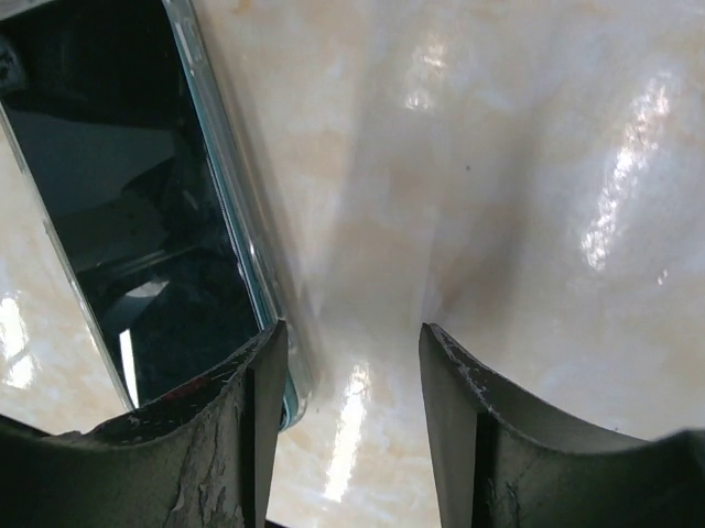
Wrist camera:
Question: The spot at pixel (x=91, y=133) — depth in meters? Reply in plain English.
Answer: Measured from the camera, the spot at pixel (x=91, y=133) is 0.146 m away.

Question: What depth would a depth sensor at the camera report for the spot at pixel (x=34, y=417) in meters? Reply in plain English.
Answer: The z-distance from the camera to the spot at pixel (x=34, y=417) is 0.235 m.

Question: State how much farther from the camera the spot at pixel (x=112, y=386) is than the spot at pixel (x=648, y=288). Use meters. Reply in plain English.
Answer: The spot at pixel (x=112, y=386) is farther from the camera than the spot at pixel (x=648, y=288) by 0.081 m.

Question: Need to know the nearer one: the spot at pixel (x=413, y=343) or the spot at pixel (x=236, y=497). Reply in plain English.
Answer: Of the spot at pixel (x=236, y=497) and the spot at pixel (x=413, y=343), the one nearer the lens is the spot at pixel (x=236, y=497).

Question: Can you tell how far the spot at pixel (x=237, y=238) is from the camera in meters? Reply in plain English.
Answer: Looking through the camera, the spot at pixel (x=237, y=238) is about 0.147 m away.

